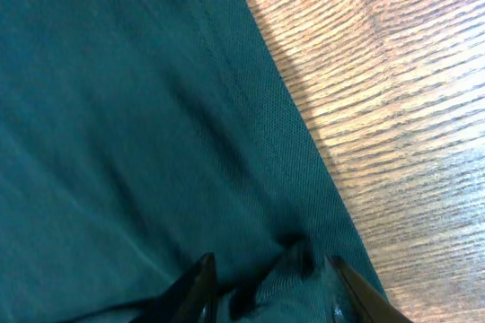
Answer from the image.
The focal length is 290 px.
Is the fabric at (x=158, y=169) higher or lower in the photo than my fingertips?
Higher
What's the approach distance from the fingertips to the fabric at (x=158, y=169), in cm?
4.0 centimetres
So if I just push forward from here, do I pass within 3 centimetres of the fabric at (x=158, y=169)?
No
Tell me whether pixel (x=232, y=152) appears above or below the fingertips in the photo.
Above
